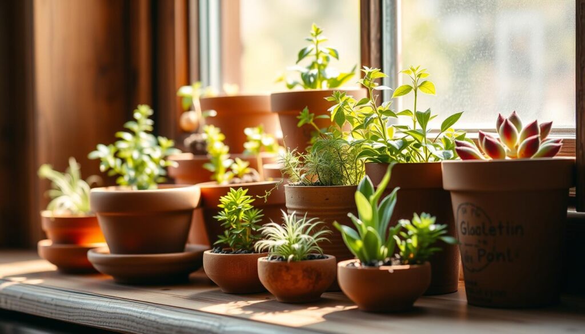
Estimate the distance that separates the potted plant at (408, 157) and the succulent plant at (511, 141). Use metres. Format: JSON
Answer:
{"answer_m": 0.11}
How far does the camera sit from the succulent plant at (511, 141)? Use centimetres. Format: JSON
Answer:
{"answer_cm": 97}
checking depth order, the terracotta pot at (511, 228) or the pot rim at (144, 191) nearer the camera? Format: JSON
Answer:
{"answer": "terracotta pot"}
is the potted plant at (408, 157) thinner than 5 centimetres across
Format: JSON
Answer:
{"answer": false}
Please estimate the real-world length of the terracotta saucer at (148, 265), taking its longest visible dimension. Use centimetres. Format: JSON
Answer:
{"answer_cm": 12}
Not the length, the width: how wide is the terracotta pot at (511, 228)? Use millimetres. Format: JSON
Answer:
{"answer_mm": 136}
